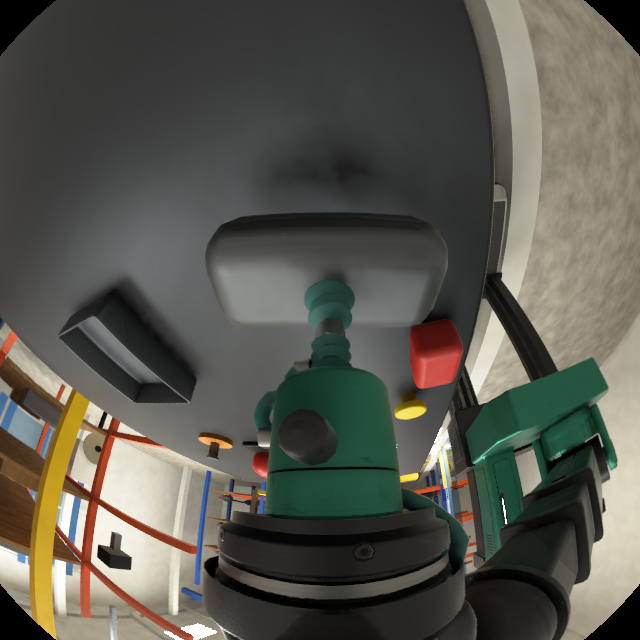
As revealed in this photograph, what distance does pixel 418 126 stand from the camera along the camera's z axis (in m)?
0.140

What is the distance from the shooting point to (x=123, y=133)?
0.126 meters

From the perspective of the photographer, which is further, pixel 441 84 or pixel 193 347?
pixel 193 347

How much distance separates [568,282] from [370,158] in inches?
82.73

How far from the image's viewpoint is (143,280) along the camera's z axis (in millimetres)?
246

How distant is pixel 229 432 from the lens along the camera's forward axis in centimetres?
61.2

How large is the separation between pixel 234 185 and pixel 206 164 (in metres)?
0.031

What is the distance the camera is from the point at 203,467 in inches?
242.44

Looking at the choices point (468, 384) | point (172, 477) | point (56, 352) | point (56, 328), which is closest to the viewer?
point (56, 328)

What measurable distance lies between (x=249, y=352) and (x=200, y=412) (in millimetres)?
311

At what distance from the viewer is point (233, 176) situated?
0.173 m

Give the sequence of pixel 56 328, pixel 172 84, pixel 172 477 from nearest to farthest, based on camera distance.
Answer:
1. pixel 172 84
2. pixel 56 328
3. pixel 172 477

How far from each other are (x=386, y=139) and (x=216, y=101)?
134 mm

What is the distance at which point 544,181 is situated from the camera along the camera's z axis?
30.22 inches

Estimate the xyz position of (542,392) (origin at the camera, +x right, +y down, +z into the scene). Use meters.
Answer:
(0.432, 0.141, 0.335)

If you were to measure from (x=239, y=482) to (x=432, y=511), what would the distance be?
35.531 feet

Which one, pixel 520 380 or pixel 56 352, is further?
pixel 520 380

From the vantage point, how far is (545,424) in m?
0.317

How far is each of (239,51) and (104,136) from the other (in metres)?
0.145

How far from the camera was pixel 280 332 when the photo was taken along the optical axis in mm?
308

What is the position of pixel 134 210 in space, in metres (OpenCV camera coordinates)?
(-0.184, -0.109, 0.183)

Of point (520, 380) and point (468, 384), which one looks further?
point (520, 380)

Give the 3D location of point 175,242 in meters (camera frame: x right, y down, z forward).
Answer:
(-0.145, -0.078, 0.214)
